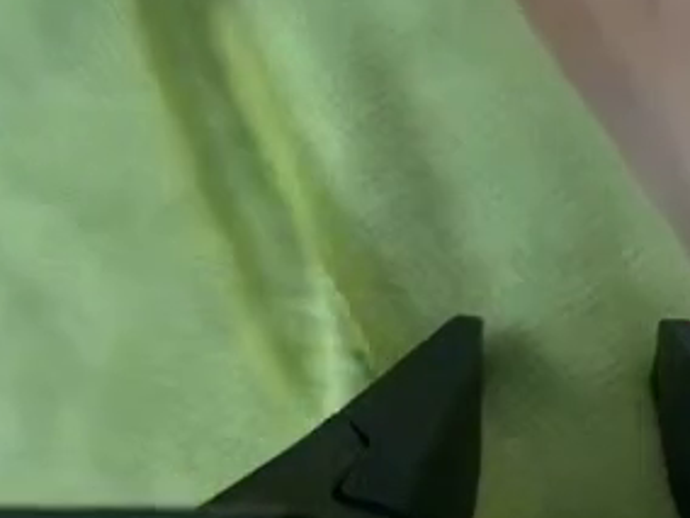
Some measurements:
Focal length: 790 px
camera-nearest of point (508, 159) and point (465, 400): point (465, 400)
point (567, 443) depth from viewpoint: 0.102 m
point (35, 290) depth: 0.126 m
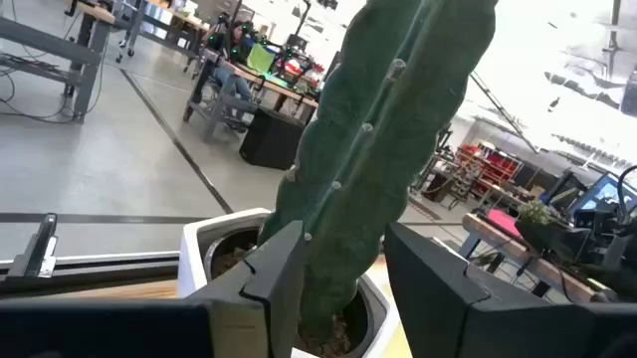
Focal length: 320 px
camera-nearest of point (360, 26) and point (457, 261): point (457, 261)
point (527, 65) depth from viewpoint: 4.196 m
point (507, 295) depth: 0.061 m
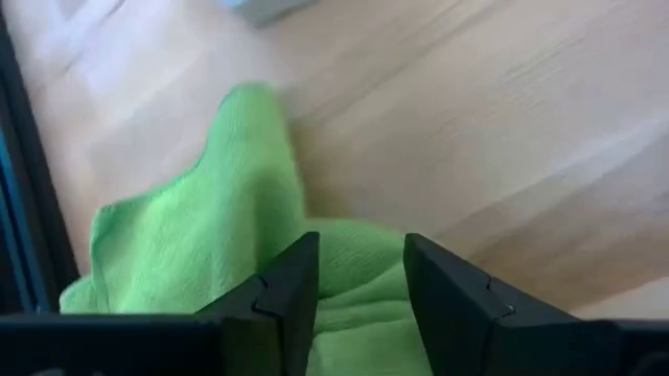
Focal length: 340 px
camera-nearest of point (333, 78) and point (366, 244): point (366, 244)
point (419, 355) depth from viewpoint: 0.110 m
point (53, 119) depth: 0.201 m
